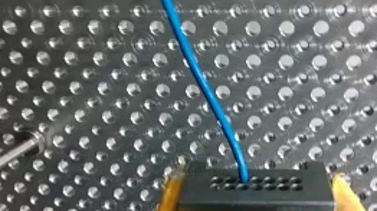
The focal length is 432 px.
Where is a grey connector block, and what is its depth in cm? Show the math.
Pixel: (259, 209)
Edges: (177, 199), (332, 199)
Size in the image = 332 - 177 = 155 px
Physical size ≈ 4.4 cm
Distance = focal length * physical size / size in the image = 432 * 4.4 / 155 = 12.3 cm
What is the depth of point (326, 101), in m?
0.268
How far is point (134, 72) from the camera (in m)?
0.281
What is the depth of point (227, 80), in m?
0.273
